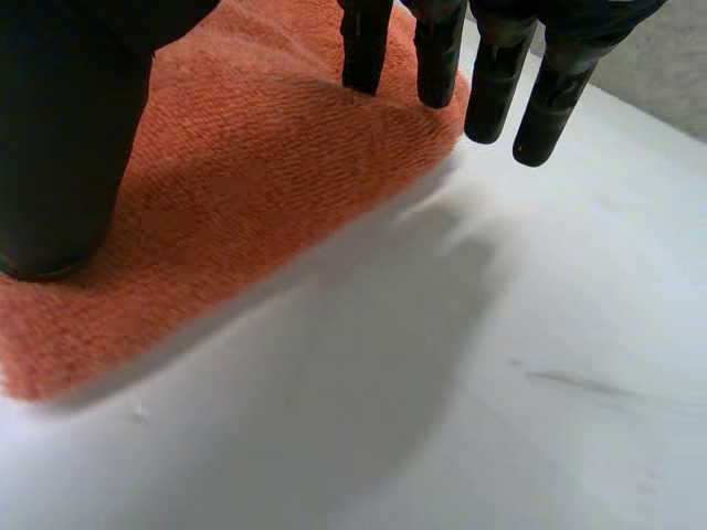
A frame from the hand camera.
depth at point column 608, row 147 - 353 millimetres
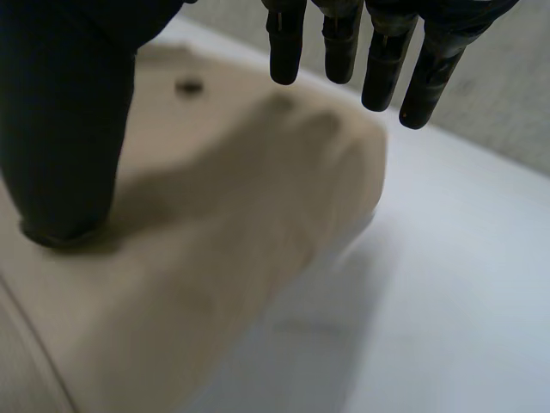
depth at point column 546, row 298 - 255 millimetres
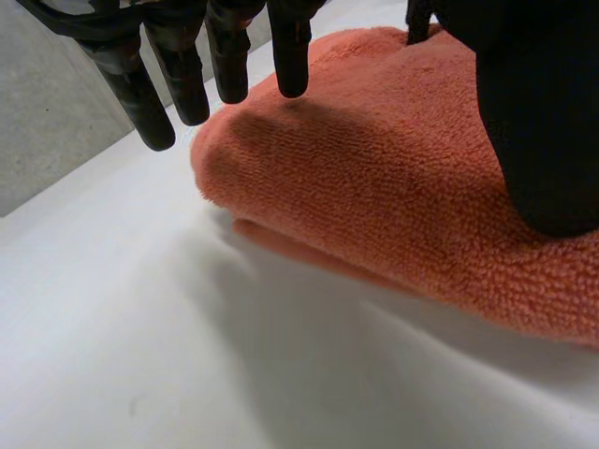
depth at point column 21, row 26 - 487 millimetres
